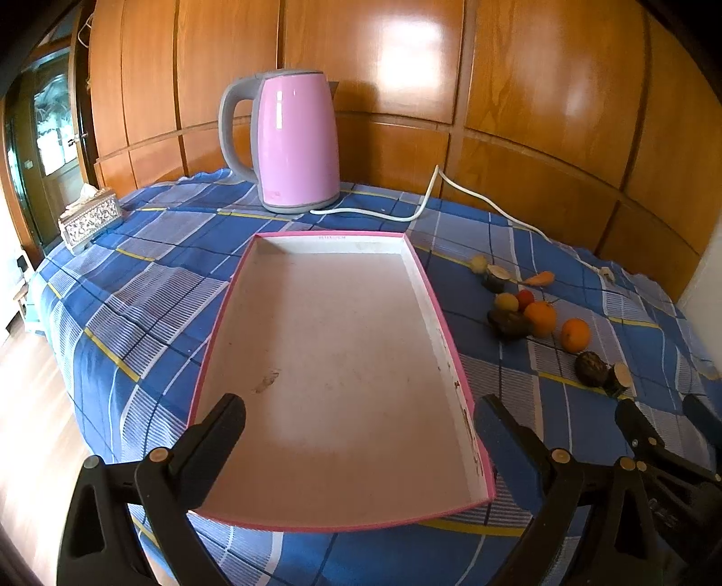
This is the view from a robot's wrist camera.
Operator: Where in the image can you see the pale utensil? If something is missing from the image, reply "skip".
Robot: skip
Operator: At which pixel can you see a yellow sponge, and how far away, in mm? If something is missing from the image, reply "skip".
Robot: skip
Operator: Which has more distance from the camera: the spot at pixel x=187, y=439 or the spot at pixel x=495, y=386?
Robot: spot at pixel x=495, y=386
